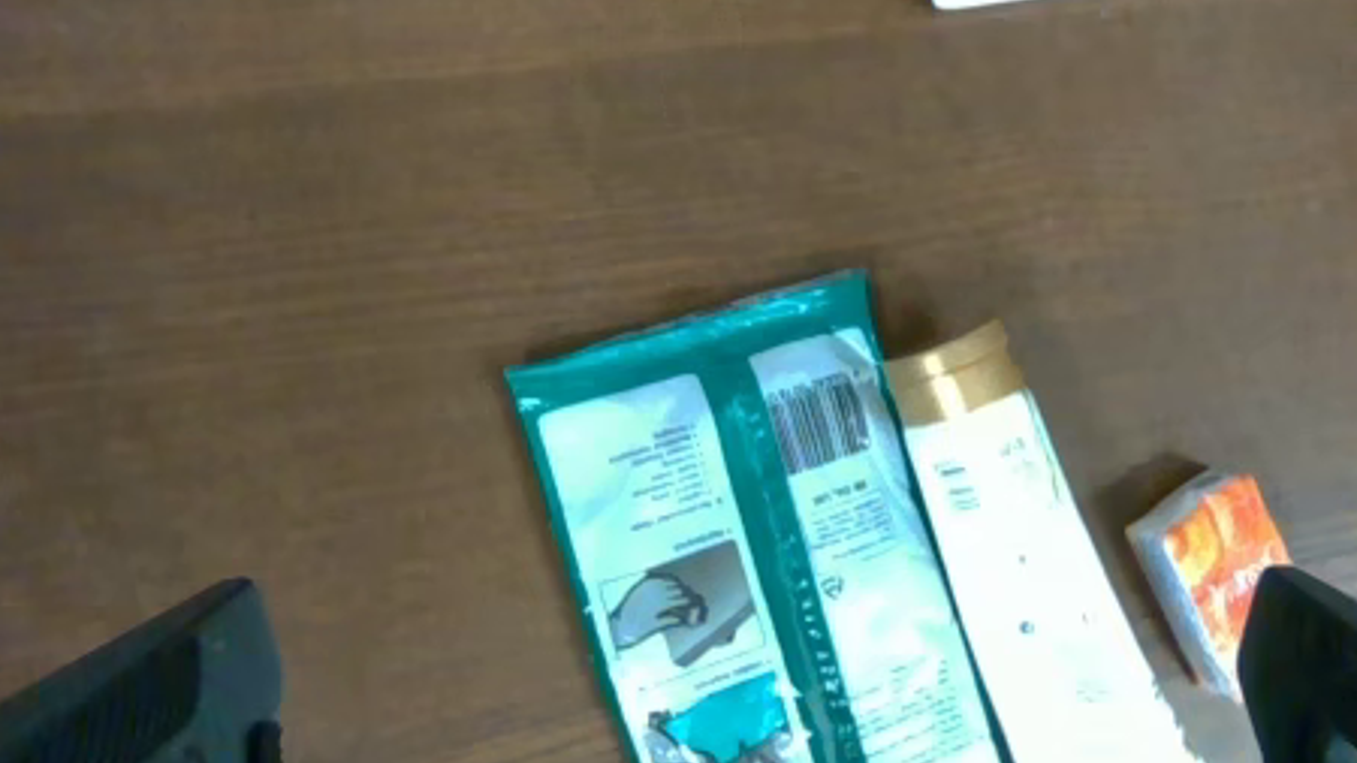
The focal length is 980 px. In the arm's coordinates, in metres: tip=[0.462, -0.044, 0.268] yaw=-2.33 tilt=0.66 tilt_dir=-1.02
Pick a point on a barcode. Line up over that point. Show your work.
Barcode: at (818, 420)
Going straight down, the gripper lands at: (617, 506)
Gap right in the picture ≈ 0.074 m
Gap up in the picture ≈ 0.032 m
Picture right, in the arm's axes = (cos(yaw), sin(yaw)) = (cos(-2.33), sin(-2.33)) = (-0.688, -0.725)
Picture up, in the arm's axes = (-sin(yaw), cos(yaw)) = (0.725, -0.688)
Move = gap right × picture right + gap up × picture up = 0.074 × (-0.688, -0.725) + 0.032 × (0.725, -0.688) = (-0.028, -0.076) m
Goal = tip + move = (0.462, -0.044) + (-0.028, -0.076) = (0.434, -0.120) m
Length of the move = √((-0.028)² + (-0.076)²) = 0.081 m
Lined up to begin with (within 0.02 m)? 0.081 ≥ 0.02, so no
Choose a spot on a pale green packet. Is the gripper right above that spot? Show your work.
Pale green packet: at (794, 692)
Going straight down, the gripper lands at: (617, 506)
Gap right in the picture ≈ 0.065 m
Gap up in the picture ≈ -0.065 m
Picture right, in the arm's axes = (cos(yaw), sin(yaw)) = (cos(-2.33), sin(-2.33)) = (-0.688, -0.725)
Picture up, in the arm's axes = (-sin(yaw), cos(yaw)) = (0.725, -0.688)
Move = gap right × picture right + gap up × picture up = 0.065 × (-0.688, -0.725) + (-0.065) × (0.725, -0.688) = (-0.092, -0.002) m
Goal = tip + move = (0.462, -0.044) + (-0.092, -0.002) = (0.370, -0.046) m
Length of the move = √((-0.092)² + (-0.002)²) = 0.092 m
Lined up (within 0.02 m)? 0.092 ≥ 0.02, so no
